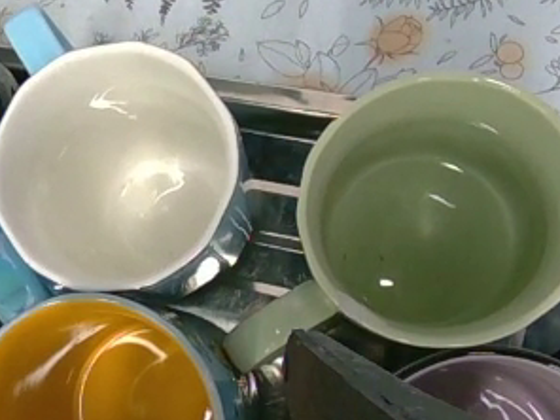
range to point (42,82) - 264 millimetres
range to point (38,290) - 261 millimetres
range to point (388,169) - 357 millimetres
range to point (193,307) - 361 millimetres
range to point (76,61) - 264 millimetres
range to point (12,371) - 256 millimetres
